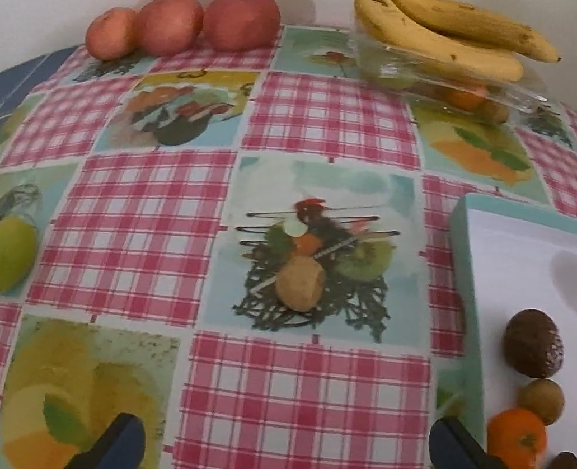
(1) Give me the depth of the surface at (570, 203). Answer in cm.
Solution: 21.3 cm.
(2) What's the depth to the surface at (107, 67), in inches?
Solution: 12.3 in.
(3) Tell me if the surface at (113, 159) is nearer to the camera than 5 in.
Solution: No.
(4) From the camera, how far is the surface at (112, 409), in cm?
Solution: 13.4 cm.
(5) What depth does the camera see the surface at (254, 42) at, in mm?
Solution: 306 mm.
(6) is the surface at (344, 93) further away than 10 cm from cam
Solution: Yes.
